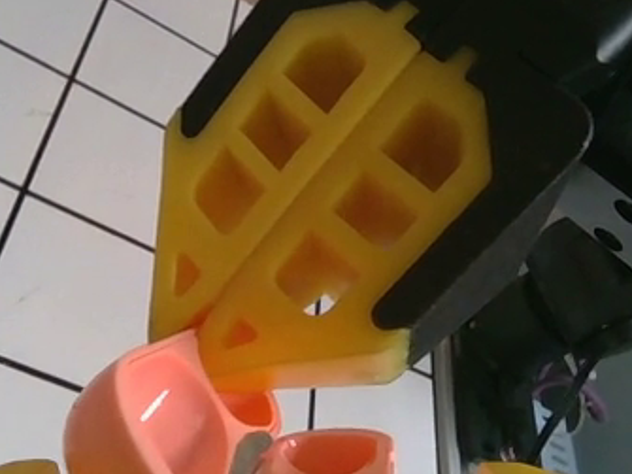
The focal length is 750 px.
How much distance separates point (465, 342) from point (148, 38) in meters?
0.319

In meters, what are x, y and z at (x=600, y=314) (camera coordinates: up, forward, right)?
(-0.048, 0.475, 0.175)

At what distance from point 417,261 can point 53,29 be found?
44.3 centimetres

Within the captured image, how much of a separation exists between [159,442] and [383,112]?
5.5 centimetres

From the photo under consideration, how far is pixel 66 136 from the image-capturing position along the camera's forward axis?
440 mm

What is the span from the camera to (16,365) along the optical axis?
34.8 centimetres

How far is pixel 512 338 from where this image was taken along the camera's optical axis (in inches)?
21.10

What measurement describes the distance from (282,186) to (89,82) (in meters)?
0.401

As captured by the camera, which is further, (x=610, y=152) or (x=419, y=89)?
(x=610, y=152)

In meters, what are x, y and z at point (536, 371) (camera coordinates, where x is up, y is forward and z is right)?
(-0.096, 0.552, 0.158)

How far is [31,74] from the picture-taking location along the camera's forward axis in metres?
0.447

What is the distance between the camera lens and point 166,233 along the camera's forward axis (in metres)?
0.117

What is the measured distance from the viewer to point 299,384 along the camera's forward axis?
0.118 metres

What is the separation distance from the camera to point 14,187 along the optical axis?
0.399m

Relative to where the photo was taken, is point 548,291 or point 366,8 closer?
point 366,8

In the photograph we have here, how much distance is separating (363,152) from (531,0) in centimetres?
3.0

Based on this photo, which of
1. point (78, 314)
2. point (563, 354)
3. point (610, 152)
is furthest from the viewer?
point (563, 354)

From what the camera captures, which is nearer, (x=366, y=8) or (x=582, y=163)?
(x=366, y=8)

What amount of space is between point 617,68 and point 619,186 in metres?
0.038

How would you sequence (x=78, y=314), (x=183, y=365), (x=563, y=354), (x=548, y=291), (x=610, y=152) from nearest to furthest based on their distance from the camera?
1. (x=183, y=365)
2. (x=610, y=152)
3. (x=78, y=314)
4. (x=548, y=291)
5. (x=563, y=354)

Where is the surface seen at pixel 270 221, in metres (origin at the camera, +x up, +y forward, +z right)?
(0.002, 0.112, -0.007)

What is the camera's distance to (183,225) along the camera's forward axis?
11.6 cm

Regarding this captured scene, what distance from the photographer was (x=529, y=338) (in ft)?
1.741
